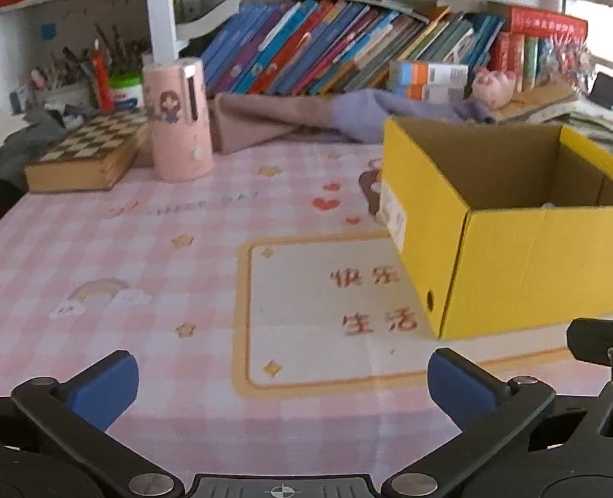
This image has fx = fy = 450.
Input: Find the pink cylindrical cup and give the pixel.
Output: [181, 120]
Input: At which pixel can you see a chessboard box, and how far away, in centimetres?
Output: [85, 159], 57.8 cm
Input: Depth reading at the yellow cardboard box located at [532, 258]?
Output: 31.1 cm
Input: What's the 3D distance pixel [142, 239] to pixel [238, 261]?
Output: 12.5 cm
